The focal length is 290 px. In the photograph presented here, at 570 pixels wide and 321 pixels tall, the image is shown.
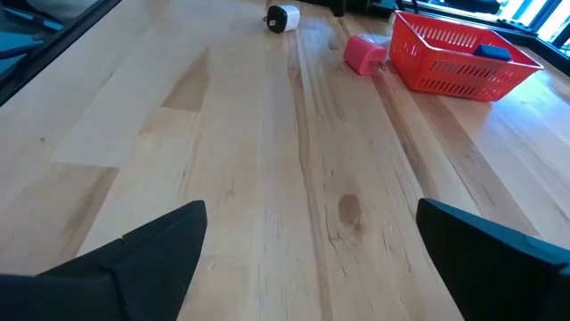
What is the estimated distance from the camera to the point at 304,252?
171 millimetres

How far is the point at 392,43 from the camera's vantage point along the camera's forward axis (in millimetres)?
387

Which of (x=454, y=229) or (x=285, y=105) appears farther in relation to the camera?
(x=285, y=105)

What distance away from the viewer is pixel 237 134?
23.3cm

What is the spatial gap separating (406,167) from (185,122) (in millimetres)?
187

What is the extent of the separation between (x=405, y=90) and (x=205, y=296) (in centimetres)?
31.0

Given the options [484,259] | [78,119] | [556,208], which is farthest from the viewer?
[556,208]

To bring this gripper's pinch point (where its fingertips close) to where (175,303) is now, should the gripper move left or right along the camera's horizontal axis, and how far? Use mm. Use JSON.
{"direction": "left", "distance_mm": 44}

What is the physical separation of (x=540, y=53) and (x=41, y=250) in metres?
0.79

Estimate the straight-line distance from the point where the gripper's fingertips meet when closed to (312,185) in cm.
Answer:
10.1

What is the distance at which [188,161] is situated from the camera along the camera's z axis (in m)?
0.20

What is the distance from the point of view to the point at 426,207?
0.10 metres

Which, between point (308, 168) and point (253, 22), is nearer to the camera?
point (308, 168)

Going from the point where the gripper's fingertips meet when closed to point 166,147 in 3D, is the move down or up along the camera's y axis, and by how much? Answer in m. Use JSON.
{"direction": "up", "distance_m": 0.028}

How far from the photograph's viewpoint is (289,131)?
0.25 metres

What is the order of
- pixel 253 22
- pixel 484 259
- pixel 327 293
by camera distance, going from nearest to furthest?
pixel 484 259
pixel 327 293
pixel 253 22

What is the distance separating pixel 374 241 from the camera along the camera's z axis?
18.7cm

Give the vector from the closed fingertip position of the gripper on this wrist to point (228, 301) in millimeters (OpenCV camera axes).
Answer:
(-42, 52, 35)

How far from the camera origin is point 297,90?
0.978 ft

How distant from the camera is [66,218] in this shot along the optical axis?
157 millimetres

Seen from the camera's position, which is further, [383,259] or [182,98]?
[182,98]

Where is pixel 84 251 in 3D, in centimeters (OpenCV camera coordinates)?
(-10.7, 4.7, 14.7)

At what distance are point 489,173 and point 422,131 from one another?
7.0 cm

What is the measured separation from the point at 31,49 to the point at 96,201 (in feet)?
0.63

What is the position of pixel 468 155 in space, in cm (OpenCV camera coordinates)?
(17.0, -0.5, 27.6)

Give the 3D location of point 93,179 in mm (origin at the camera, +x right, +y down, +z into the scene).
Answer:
(-124, 12, 178)

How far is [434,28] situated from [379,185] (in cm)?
28.5
